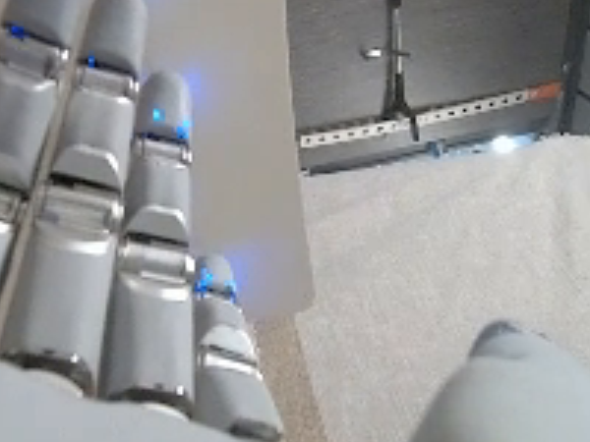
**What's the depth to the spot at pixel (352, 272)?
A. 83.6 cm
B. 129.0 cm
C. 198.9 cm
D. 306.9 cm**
A

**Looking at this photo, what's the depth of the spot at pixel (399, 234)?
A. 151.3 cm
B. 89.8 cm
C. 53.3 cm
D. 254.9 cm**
B

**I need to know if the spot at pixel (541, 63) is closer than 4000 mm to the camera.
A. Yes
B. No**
A

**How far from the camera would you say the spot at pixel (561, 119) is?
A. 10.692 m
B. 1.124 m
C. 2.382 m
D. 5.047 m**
C

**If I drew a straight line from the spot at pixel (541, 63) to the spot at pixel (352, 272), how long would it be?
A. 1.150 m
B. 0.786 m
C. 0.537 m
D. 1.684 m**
D

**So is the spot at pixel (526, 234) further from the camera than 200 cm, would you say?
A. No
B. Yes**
A

